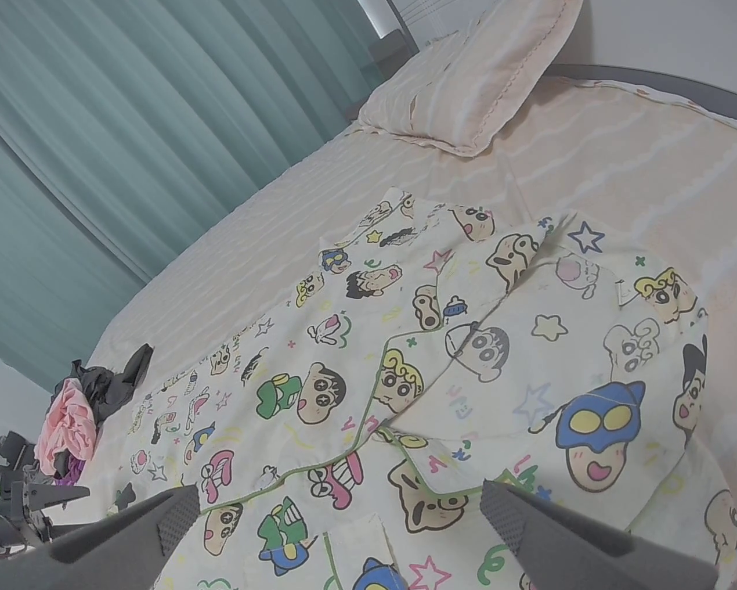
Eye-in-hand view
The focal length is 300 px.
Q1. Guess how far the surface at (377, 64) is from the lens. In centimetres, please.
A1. 129.5cm

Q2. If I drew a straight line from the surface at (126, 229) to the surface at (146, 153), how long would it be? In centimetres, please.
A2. 42.2cm

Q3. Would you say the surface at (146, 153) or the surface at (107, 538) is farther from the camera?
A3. The surface at (146, 153)

